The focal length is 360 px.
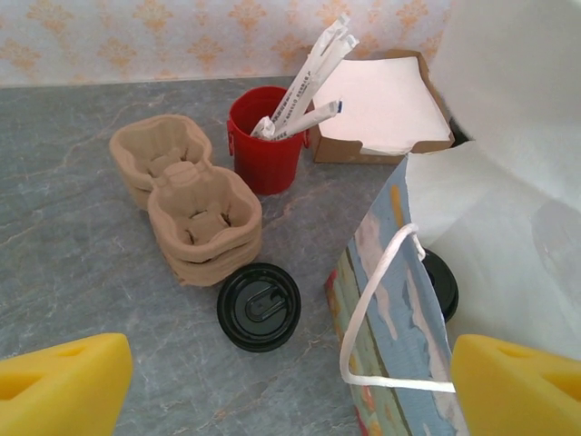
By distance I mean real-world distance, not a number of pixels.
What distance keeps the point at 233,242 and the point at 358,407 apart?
222 mm

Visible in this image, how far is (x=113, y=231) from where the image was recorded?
464 mm

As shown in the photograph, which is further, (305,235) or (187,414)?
(305,235)

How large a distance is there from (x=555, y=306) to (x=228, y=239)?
275 mm

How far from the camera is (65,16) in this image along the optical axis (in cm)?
51.5

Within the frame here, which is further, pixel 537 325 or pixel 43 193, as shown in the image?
pixel 43 193

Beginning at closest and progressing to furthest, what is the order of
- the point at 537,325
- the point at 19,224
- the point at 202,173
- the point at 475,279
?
1. the point at 537,325
2. the point at 475,279
3. the point at 202,173
4. the point at 19,224

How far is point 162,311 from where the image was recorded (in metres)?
0.421

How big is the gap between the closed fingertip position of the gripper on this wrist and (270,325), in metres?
0.305

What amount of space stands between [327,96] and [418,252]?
0.426 meters

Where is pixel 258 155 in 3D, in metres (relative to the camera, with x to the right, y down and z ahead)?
(-0.034, -0.078, 0.440)

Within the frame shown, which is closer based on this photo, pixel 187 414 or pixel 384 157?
pixel 187 414

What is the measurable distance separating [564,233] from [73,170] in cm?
56.4

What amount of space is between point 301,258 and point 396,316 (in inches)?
9.23

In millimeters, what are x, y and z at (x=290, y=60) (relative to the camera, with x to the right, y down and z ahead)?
(9, -289, 648)

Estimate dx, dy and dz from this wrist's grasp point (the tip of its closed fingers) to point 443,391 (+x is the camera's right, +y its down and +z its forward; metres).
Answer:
(0.091, 0.067, 0.114)

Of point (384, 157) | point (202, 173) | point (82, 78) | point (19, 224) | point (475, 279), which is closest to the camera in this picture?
point (475, 279)

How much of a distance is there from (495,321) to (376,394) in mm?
129

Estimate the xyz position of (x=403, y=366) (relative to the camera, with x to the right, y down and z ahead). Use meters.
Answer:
(0.081, 0.102, 0.245)

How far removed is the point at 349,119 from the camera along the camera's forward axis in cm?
54.7

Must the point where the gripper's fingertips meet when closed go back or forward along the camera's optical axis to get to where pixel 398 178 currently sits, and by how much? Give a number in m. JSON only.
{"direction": "forward", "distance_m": 0.135}

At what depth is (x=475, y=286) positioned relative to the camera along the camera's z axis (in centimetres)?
34.7

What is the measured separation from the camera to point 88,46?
1.827 feet

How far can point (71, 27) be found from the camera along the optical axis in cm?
52.8

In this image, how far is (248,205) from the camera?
0.381m

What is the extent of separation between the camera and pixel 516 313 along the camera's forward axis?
303 mm

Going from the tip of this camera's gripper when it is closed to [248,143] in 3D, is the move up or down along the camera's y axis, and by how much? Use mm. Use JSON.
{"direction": "up", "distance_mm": 125}
